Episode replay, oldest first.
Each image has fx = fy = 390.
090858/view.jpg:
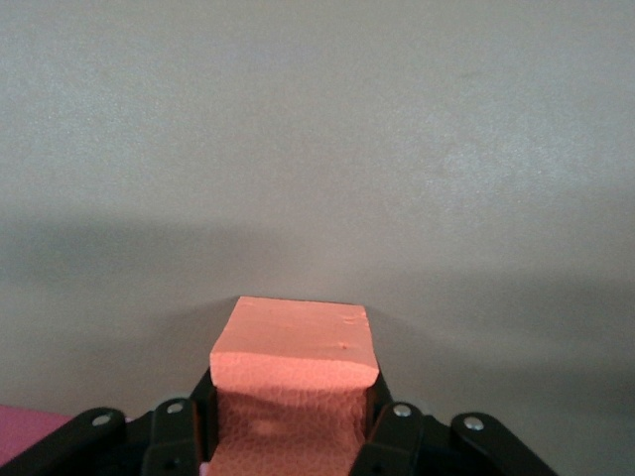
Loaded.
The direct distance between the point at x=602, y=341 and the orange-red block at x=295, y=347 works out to 164mm.
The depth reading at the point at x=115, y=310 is 186mm.
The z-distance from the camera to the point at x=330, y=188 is 182mm.
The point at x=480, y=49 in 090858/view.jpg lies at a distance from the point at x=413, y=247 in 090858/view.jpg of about 97mm.
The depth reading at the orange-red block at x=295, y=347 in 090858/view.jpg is 135mm.
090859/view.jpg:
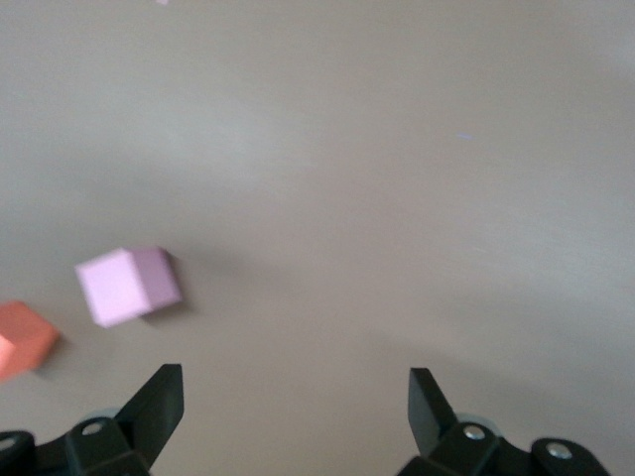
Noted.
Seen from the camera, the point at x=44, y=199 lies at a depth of 452mm.
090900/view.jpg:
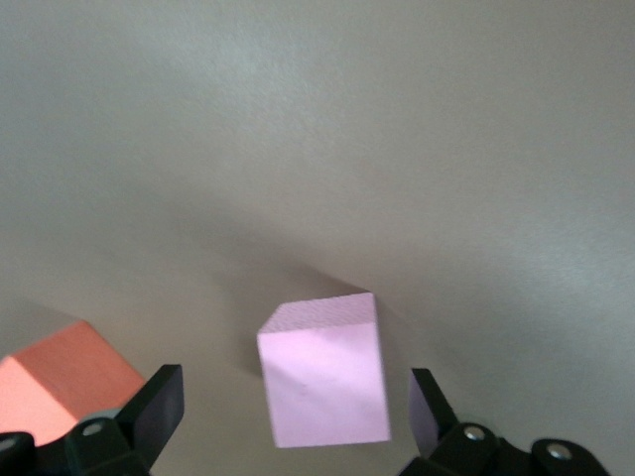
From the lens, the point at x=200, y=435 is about 271mm away.
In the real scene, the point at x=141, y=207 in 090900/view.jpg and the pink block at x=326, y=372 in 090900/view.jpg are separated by 160mm, point to point.
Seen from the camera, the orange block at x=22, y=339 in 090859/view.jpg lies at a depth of 417mm.
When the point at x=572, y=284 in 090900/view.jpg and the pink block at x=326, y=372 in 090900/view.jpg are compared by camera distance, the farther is the point at x=572, y=284 in 090900/view.jpg.
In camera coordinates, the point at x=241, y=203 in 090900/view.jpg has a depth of 244mm.
